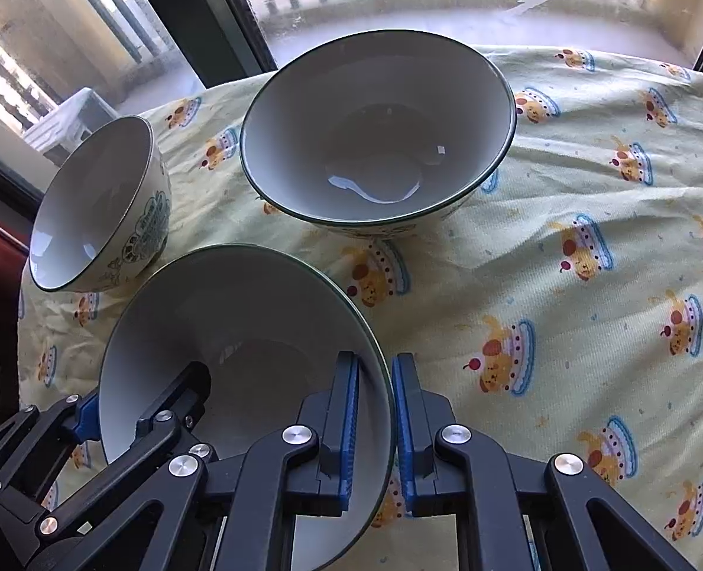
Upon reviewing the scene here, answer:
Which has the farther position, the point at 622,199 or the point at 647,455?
the point at 622,199

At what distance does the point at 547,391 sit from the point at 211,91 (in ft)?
1.137

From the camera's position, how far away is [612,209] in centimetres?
17.1

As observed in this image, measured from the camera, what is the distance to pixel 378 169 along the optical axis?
187 millimetres

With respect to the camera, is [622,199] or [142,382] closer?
[142,382]

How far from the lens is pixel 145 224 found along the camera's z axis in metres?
0.179

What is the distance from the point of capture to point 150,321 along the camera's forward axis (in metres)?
0.142

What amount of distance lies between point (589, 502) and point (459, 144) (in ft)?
0.516

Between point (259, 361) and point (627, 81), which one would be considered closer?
point (259, 361)

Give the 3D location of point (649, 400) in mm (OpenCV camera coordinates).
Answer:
(155, 63, 137)

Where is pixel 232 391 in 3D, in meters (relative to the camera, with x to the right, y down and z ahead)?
(-0.054, 0.048, 0.154)

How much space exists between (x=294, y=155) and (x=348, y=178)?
0.031 metres

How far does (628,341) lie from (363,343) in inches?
5.75

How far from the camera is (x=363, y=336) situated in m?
0.109

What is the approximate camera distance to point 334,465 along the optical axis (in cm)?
7.3

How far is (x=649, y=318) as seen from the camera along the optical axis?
149 millimetres

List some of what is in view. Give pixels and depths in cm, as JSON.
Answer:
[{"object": "counter", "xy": [641, 329], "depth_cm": 14.8}]

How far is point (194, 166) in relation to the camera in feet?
0.834
